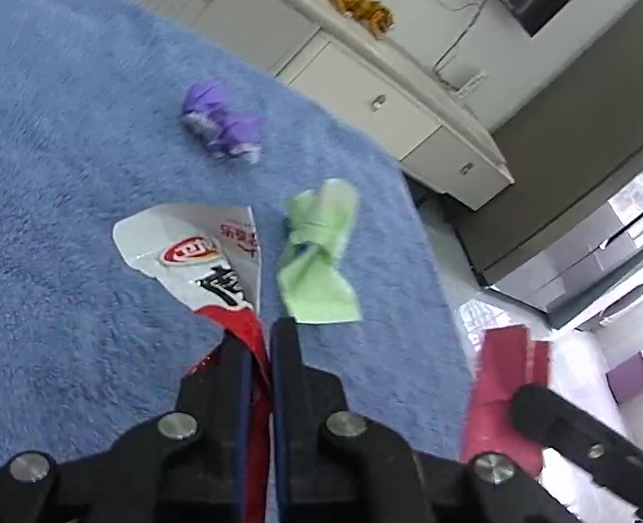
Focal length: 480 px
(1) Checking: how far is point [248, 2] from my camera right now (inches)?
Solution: I'd say 41.5 in.
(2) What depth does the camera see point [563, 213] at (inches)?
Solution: Depth: 70.9 in.
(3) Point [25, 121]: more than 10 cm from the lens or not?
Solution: yes
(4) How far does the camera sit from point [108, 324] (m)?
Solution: It's about 0.212 m away.
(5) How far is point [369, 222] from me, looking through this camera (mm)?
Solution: It's about 453 mm away.
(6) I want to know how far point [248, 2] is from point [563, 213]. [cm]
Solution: Just about 147.2 cm.
